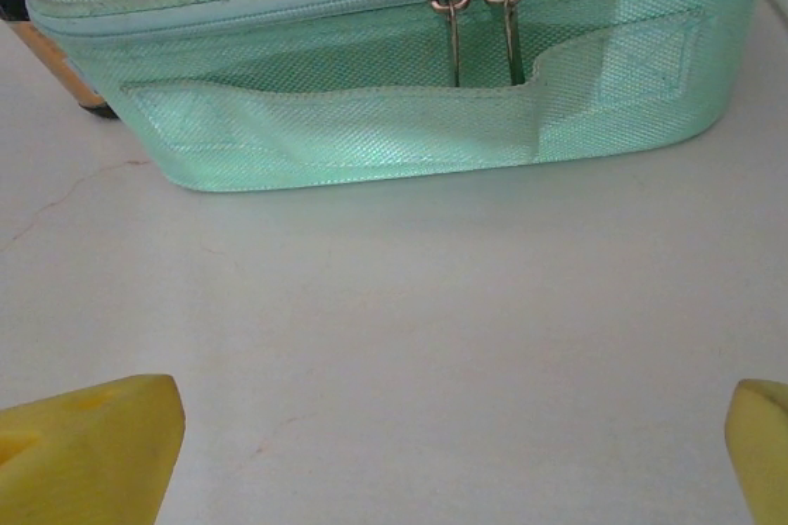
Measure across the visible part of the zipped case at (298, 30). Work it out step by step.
Real size ≈ 22.3 cm
Opposite edges: (42, 30), (746, 30)
Size in the image = 746 − 42 = 704 px
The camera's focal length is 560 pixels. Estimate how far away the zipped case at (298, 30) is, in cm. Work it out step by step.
Distance = focal length × real size ÷ size in the image = 560 × 22.3 ÷ 704 = 17.7 cm
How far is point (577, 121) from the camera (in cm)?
18.0
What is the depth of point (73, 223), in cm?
24.2
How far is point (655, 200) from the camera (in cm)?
19.4
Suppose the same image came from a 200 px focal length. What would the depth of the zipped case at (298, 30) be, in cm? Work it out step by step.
Distance = focal length × real size ÷ size in the image = 200 × 22.3 ÷ 704 = 6.3 cm
